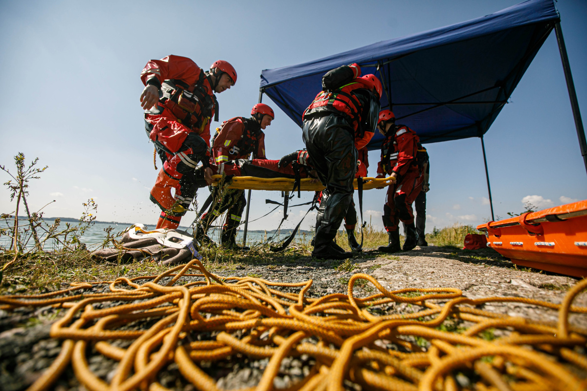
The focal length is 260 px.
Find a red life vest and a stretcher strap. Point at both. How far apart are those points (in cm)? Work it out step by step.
Red life vest: at (340, 103), depth: about 188.2 cm
Stretcher strap: at (360, 207), depth: about 238.0 cm
Gap in the image plane: about 81.9 cm
Depth gap = 238.0 - 188.2 = 49.8 cm
Straight-line distance = sqrt(gap in the image plane^2 + depth gap^2) = sqrt(81.9^2 + 49.8^2) = 95.9 cm
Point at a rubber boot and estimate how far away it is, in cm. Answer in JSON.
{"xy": [329, 253], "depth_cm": 194.8}
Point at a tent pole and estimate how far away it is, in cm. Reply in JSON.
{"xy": [249, 194], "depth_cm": 351.2}
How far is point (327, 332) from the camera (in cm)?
70.9
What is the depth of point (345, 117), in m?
1.88
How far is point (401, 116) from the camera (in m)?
4.30
